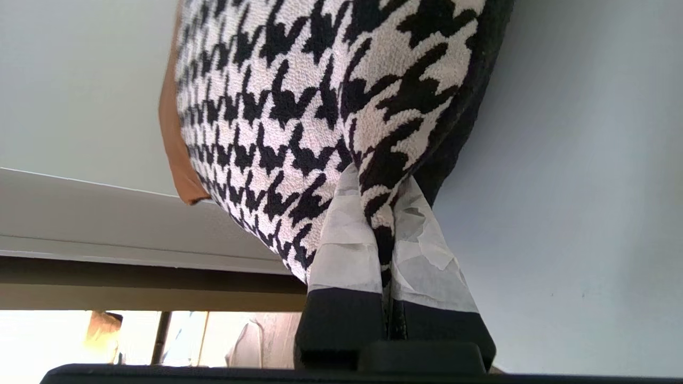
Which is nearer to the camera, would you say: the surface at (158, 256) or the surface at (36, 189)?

Should be the surface at (36, 189).

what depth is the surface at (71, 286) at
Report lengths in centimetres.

The camera is 58.0 centimeters from the surface at (71, 286).

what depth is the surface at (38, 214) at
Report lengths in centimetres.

Depth: 44.8 centimeters.

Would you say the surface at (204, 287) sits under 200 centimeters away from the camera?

yes

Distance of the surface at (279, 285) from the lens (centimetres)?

About 79.2 centimeters from the camera.

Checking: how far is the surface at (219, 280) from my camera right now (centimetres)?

It's roughly 73.8 centimeters from the lens.

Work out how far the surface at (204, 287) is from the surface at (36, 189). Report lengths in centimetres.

Estimated: 35.0 centimeters.

